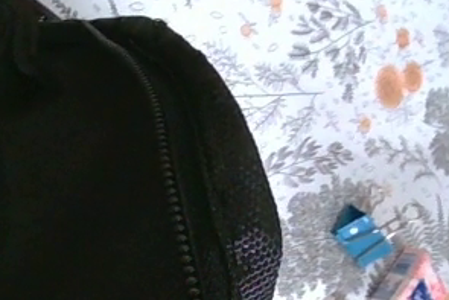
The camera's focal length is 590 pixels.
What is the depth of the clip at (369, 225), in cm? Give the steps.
True size ≈ 4.6 cm
Endpoints: (344, 209), (390, 239)
Size in pixels = √((390 - 344)² + (239 - 209)²) = 55 px
Depth = focal length × true size / size in pixels = 590 × 4.6 / 55 = 49.3 cm
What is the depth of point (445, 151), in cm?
60.2
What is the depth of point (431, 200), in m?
0.585
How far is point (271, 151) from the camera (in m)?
0.453
